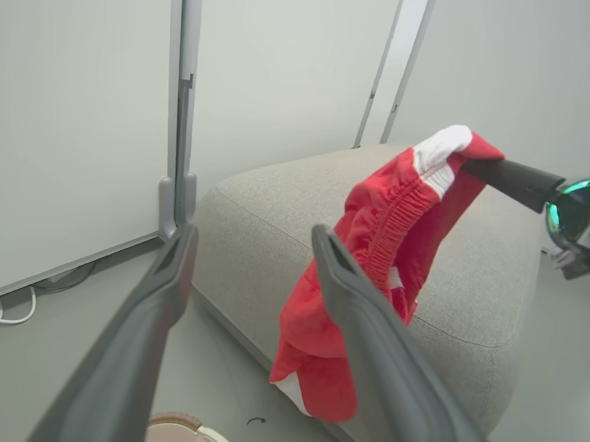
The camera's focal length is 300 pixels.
1. Could you work out the distance between the spot at (417,187) and the spot at (120,68)? Report lengths in mm.
632
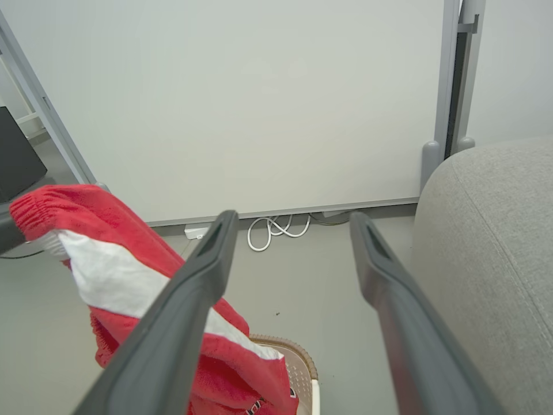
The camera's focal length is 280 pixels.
2. Could you work out the distance between the spot at (159,214) and the spot at (355,330)? Report lengths in mm.
682
